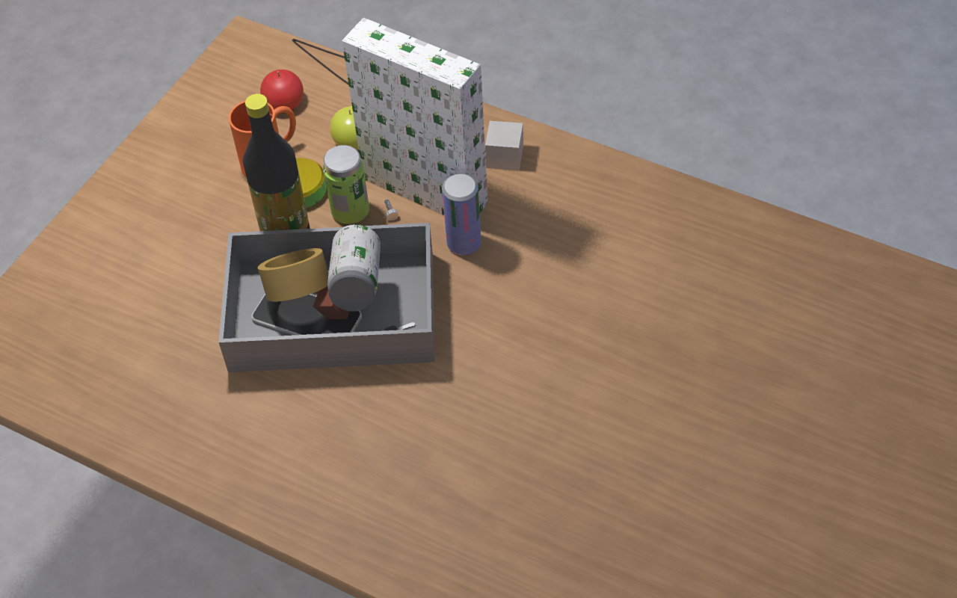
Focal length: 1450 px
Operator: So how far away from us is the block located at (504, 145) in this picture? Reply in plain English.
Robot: From the look of it, the block located at (504, 145) is 2.27 metres from the camera.
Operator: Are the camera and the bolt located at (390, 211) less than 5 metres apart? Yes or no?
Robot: yes
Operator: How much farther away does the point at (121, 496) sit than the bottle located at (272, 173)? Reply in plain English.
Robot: Relative to the camera, the point at (121, 496) is deeper than the bottle located at (272, 173) by 0.92 metres.
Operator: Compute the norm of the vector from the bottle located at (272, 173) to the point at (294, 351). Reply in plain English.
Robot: A string stretched from the bottle located at (272, 173) to the point at (294, 351) would measure 0.26 metres.
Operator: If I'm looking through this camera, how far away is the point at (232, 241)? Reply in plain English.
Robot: The camera sees the point at (232, 241) at a depth of 2.15 metres.
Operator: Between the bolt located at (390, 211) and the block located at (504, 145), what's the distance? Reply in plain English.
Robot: Between the bolt located at (390, 211) and the block located at (504, 145), the distance is 0.21 metres.
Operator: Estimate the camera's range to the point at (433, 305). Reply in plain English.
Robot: From the look of it, the point at (433, 305) is 2.14 metres from the camera.
